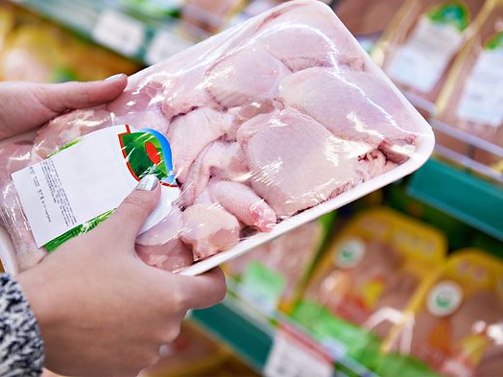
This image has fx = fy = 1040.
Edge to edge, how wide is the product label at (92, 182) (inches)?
3.0 in
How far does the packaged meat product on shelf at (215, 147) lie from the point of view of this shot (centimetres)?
73.4 cm
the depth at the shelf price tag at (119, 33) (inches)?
44.3 in
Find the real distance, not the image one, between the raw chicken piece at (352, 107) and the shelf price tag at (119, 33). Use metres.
0.456 m
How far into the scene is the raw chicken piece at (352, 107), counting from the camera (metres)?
0.725 m
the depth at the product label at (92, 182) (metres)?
0.729 m
